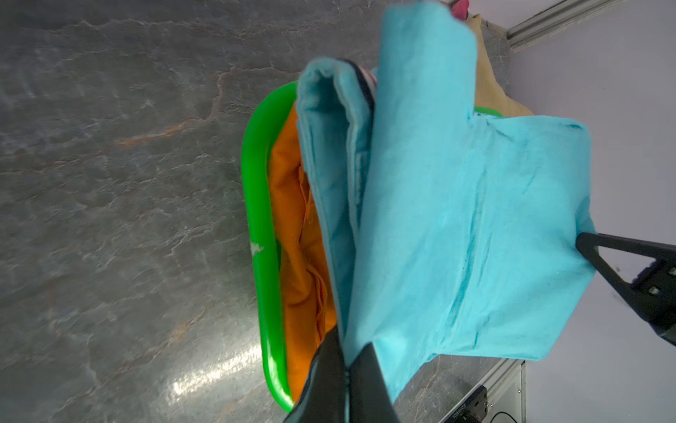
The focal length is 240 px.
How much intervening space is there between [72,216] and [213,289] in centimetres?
12.4

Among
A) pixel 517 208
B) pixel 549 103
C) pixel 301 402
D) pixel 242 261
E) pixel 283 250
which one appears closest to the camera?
pixel 301 402

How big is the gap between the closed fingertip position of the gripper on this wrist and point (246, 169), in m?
0.123

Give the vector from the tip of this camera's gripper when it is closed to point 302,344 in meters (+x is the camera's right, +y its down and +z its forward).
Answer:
(-0.030, 0.055, 0.100)

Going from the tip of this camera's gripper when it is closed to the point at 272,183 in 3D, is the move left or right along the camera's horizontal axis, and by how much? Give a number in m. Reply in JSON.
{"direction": "left", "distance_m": 0.051}

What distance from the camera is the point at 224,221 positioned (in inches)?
9.71

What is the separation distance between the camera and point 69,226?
0.619 ft

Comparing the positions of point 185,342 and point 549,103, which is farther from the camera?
point 549,103

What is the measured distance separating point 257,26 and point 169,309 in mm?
285

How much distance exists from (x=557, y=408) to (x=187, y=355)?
859mm

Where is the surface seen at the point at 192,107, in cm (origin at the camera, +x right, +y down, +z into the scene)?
(-14.1, -9.0, 22.7)

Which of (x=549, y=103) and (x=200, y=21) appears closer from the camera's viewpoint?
(x=200, y=21)

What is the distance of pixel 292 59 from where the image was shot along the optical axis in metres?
0.276

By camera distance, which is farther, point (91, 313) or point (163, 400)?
point (163, 400)

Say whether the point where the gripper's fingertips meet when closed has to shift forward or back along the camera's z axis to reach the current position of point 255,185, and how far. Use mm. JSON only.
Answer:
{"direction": "forward", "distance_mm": 73}

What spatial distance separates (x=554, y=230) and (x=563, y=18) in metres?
0.506

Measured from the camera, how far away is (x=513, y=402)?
0.628m

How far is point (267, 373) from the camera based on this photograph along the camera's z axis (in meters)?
0.185

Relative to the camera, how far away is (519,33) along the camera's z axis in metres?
0.528

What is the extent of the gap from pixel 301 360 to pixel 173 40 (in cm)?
28.9

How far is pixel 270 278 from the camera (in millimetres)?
178

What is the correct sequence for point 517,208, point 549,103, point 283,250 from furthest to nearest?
point 549,103
point 517,208
point 283,250

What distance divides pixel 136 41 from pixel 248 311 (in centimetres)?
26.0

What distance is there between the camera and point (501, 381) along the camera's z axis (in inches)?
22.95

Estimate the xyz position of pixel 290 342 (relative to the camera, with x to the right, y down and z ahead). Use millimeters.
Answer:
(-40, 102, 192)

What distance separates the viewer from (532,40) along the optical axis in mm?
525

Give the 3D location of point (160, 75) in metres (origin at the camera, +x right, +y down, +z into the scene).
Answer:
(-0.162, -0.112, 0.214)
